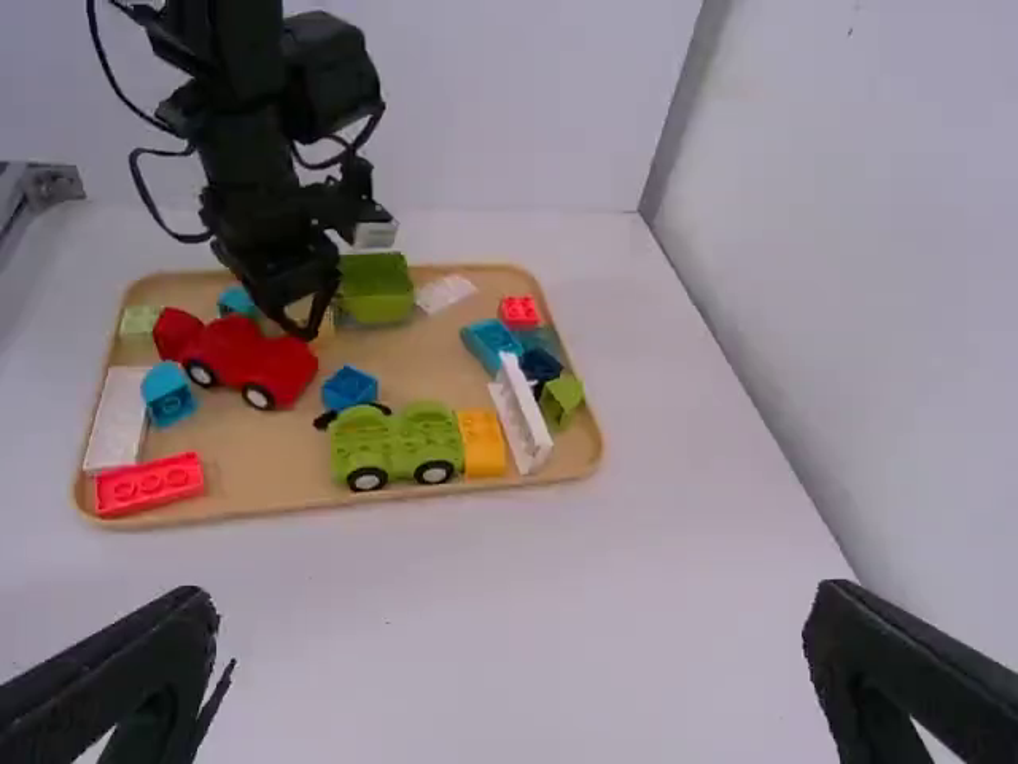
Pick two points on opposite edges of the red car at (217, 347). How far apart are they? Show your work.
Real size: about 12.9 cm
Edges: (157, 320), (305, 388)
Size in the image = sqrt((305 - 157)^2 + (388 - 320)^2) = 163 px
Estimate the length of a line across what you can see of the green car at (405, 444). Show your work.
Real size: about 9.3 cm
Edges: (331, 451), (460, 439)
Size in the image = sqrt((460 - 331)^2 + (451 - 439)^2) = 130 px
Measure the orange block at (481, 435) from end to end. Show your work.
Real size: about 5.6 cm
Edges: (478, 409), (487, 477)
Size in the image = sqrt((487 - 478)^2 + (477 - 409)^2) = 69 px
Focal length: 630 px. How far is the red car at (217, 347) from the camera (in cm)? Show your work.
Distance from the camera = focal length * real size / size in the image = 630 * 12.9 / 163 = 49.9 cm
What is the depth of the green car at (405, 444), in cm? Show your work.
Distance from the camera = focal length * real size / size in the image = 630 * 9.3 / 130 = 45.1 cm
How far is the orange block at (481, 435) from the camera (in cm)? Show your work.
Distance from the camera = focal length * real size / size in the image = 630 * 5.6 / 69 = 51.1 cm
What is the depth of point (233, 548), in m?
0.410
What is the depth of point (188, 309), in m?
0.553
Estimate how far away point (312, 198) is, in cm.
45.3
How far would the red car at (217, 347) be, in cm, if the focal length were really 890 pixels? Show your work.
Distance from the camera = focal length * real size / size in the image = 890 * 12.9 / 163 = 70.4 cm
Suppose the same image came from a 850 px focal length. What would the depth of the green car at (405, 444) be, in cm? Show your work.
Distance from the camera = focal length * real size / size in the image = 850 * 9.3 / 130 = 60.8 cm
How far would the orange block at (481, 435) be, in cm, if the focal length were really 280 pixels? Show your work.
Distance from the camera = focal length * real size / size in the image = 280 * 5.6 / 69 = 22.7 cm
